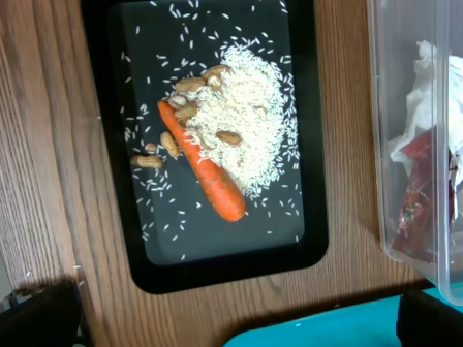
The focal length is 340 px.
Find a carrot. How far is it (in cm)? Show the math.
Pixel: (203, 166)
Edges: (161, 101), (239, 218)
Size in pixels = √((239 − 161)² + (218 − 101)²) = 141 px
True size ≈ 12.8 cm
Distance from the camera = focal length × true size / size in pixels = 340 × 12.8 / 141 = 30.9 cm
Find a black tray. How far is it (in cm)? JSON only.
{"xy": [314, 152], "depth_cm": 34.2}
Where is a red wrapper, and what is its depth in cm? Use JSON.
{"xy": [415, 198], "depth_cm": 32.1}
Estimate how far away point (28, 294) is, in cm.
31.8
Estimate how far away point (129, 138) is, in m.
0.309
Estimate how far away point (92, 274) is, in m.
0.327
